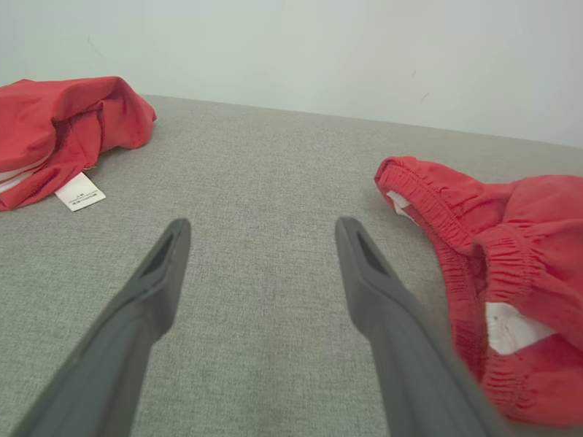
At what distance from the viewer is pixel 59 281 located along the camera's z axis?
0.200 m

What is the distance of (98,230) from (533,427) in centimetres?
27.9

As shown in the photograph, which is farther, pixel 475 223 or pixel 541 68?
pixel 541 68

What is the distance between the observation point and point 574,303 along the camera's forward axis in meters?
0.166

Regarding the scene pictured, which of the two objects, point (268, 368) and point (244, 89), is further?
point (244, 89)

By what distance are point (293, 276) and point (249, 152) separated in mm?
158

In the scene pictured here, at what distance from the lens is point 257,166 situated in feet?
1.046

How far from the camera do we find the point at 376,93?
0.641m

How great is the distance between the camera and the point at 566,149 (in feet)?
1.583

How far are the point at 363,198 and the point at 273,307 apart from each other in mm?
134

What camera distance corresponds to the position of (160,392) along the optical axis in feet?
0.550

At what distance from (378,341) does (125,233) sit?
0.205 m

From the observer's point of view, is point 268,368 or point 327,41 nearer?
point 268,368

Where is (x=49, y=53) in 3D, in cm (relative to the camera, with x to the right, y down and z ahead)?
(-42.5, -29.1, 57.3)

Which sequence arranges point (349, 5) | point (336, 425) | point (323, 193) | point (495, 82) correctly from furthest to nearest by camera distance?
point (495, 82), point (349, 5), point (323, 193), point (336, 425)

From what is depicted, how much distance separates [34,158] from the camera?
0.238 meters

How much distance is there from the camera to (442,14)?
0.575 metres

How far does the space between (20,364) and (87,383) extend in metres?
0.153

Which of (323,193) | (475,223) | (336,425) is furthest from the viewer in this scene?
(323,193)

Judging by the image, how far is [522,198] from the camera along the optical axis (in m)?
0.248

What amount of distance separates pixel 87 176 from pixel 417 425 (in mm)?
297

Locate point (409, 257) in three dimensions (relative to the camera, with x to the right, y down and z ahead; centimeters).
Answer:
(8.2, 2.7, 25.4)

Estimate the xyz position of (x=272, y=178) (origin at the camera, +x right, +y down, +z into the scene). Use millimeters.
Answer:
(-17, -35, 306)
